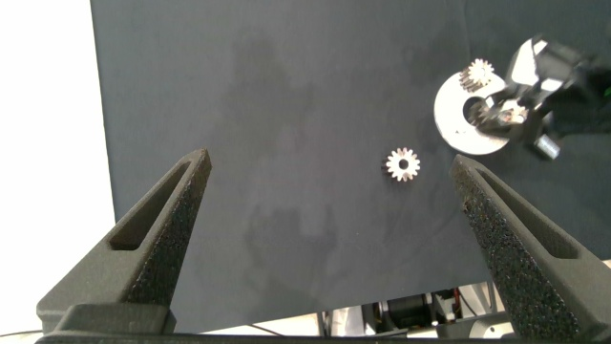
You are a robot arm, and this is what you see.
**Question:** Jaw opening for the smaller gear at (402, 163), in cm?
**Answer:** I'd estimate 5cm.

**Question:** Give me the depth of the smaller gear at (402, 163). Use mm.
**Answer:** About 469mm from the camera.

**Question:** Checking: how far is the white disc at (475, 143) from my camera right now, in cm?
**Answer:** The camera is 50cm from the white disc at (475, 143).

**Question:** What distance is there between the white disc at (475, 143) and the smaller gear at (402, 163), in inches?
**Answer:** Straight line: 5in.

